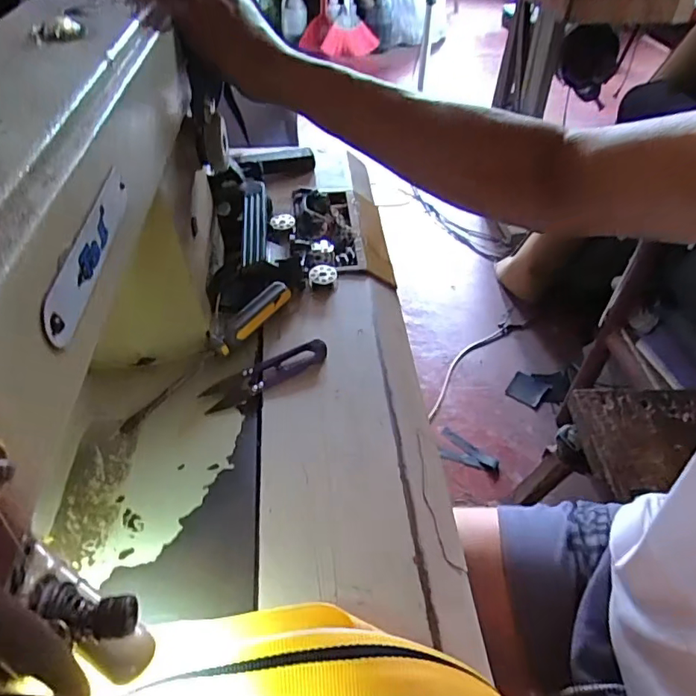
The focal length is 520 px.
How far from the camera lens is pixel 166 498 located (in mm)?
330

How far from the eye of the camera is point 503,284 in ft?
5.46

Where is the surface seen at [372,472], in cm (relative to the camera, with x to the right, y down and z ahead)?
(1.6, 8.1, 34.4)

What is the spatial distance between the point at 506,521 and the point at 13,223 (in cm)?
48.9

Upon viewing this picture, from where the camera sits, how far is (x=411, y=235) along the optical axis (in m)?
1.56

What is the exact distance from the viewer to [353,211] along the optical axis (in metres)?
0.55

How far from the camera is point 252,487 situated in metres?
0.34

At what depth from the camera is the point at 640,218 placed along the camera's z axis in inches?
13.68

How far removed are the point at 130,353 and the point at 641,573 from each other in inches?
15.55

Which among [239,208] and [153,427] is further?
[239,208]

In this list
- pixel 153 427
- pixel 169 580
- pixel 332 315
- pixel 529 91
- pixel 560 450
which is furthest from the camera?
pixel 529 91

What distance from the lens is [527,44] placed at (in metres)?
1.69

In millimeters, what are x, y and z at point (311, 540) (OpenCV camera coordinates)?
(-22, 114, 311)

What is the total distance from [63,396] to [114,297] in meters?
0.08

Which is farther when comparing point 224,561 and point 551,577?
point 551,577

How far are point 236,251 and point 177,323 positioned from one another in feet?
0.47

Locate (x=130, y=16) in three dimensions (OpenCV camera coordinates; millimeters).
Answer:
(-130, -198, 311)

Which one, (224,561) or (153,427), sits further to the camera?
(153,427)

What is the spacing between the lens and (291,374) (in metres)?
0.40

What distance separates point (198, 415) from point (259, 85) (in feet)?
0.94

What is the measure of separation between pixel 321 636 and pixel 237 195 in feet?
1.24

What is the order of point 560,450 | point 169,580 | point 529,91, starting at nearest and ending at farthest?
point 169,580, point 560,450, point 529,91

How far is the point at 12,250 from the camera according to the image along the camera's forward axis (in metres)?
0.16
